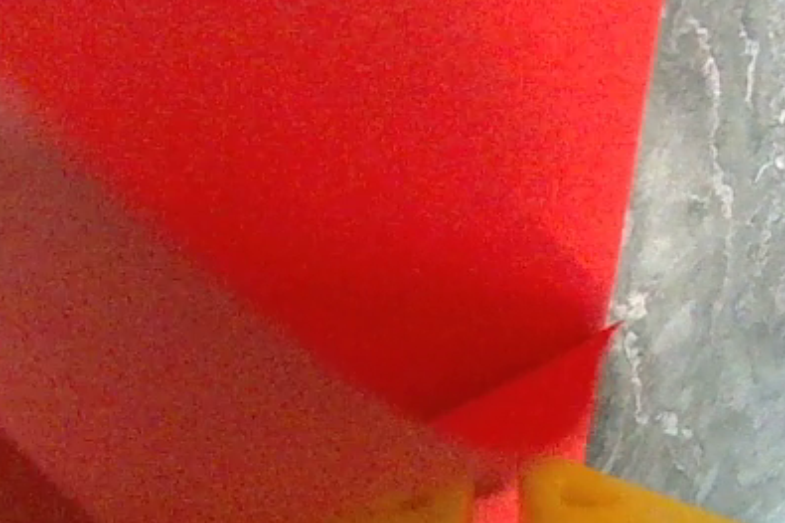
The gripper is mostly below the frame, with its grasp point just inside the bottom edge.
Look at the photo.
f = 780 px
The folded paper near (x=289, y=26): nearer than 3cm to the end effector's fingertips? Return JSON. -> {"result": false}
